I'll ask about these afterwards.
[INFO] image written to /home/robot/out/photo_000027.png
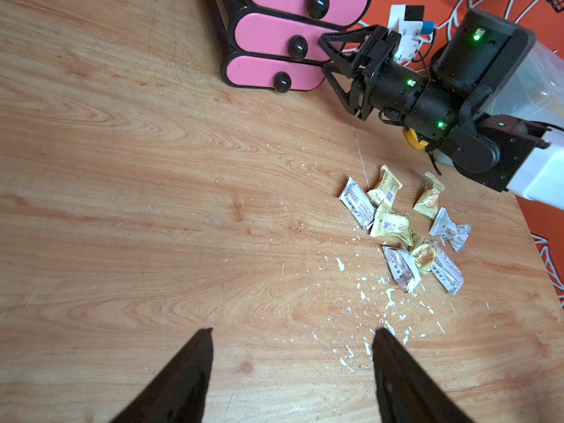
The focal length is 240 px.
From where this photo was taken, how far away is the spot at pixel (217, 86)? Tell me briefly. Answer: The spot at pixel (217, 86) sits about 14.7 inches away.
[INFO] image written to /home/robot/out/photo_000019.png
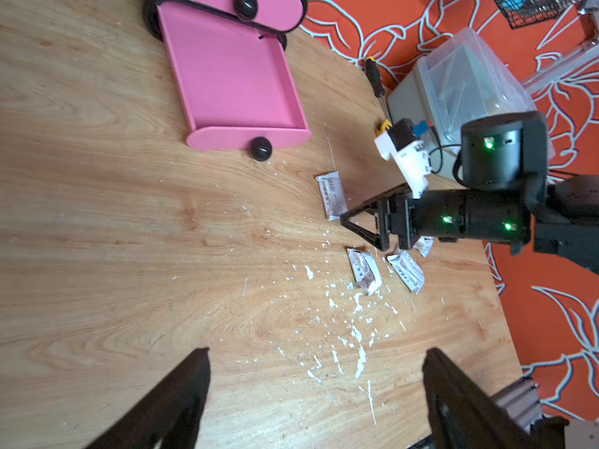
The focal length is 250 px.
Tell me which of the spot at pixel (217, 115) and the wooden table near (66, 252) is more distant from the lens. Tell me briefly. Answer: My answer is the spot at pixel (217, 115).
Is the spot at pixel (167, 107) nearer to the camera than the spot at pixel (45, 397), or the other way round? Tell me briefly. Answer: It looks like the spot at pixel (45, 397) is nearer.
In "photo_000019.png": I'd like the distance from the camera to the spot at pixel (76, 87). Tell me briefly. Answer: It's roughly 10.3 inches from the lens.
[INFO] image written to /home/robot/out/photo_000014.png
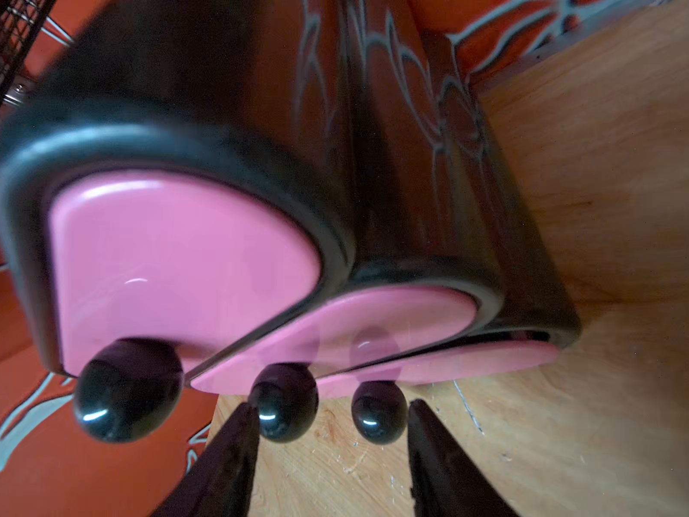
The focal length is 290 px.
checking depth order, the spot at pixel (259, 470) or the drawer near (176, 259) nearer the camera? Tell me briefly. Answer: It's the drawer near (176, 259).
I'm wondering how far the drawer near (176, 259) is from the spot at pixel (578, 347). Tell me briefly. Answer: Looks like 6.2 inches.
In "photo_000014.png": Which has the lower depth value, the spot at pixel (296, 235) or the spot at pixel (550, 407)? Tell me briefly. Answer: The spot at pixel (296, 235), it seems.
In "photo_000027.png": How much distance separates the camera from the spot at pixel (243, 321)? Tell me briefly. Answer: 10.6 inches.
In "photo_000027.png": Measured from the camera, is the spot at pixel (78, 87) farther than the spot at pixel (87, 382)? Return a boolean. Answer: True
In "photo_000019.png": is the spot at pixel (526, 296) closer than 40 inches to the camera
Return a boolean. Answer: True
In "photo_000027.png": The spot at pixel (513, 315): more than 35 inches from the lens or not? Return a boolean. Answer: False
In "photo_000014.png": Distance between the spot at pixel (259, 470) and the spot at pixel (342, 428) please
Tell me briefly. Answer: Estimated: 5.5 inches.
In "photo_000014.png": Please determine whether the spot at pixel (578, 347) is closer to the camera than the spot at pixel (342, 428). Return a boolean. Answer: True
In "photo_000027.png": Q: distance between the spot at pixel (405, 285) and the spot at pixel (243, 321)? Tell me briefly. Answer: Estimated: 9.4 inches.
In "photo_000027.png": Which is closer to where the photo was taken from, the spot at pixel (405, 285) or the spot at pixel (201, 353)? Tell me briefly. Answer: The spot at pixel (201, 353) is closer.
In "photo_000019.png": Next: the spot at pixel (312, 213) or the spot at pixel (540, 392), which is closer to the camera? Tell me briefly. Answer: That's the spot at pixel (312, 213).
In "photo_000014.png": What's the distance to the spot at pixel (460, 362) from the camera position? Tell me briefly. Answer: Roughly 4.6 inches.
